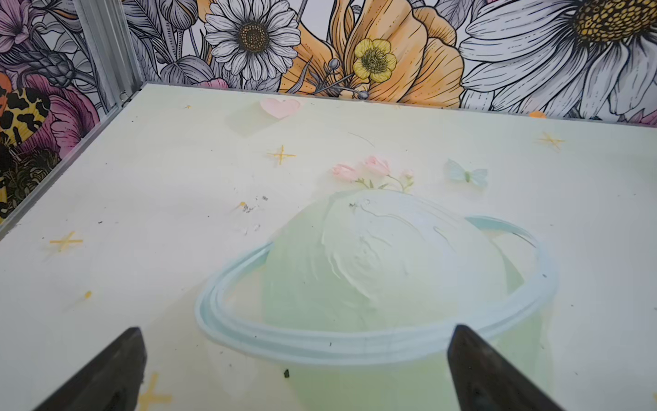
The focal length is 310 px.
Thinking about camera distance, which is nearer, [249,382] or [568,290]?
[249,382]

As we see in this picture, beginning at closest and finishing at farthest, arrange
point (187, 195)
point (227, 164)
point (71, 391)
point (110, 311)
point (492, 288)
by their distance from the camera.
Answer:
1. point (71, 391)
2. point (110, 311)
3. point (492, 288)
4. point (187, 195)
5. point (227, 164)

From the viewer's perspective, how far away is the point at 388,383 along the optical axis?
0.197 meters

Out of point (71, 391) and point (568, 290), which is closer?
point (71, 391)

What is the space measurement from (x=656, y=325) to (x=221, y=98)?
442mm

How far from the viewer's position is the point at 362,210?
0.285 meters

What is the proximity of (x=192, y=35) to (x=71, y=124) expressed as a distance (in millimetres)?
187

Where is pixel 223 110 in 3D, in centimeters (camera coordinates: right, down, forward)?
(-13.1, -11.2, 36.7)

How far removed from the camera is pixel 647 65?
1.409ft

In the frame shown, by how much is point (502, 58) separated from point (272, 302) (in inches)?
16.51

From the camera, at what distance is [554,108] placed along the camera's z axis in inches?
18.74

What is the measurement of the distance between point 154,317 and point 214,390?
0.059 metres

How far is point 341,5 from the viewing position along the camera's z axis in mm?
370

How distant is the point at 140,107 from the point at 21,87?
110mm

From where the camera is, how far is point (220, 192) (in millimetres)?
277

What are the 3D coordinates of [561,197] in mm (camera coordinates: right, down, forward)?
(228, -10, 330)

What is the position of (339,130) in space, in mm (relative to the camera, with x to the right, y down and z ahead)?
(12, -85, 365)

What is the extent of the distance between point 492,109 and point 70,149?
579 mm

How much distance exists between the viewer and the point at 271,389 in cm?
18.5

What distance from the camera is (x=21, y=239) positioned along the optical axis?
219mm

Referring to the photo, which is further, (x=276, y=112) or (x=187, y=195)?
(x=276, y=112)

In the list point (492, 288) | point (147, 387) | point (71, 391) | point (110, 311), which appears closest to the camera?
point (71, 391)

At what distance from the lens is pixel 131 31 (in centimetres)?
38.8
